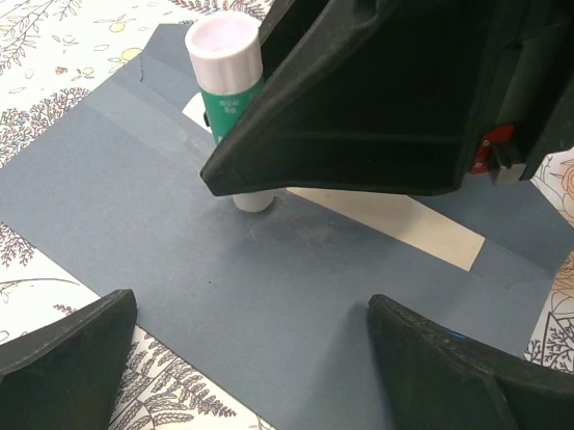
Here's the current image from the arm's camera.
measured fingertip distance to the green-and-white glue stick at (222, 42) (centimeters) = 9
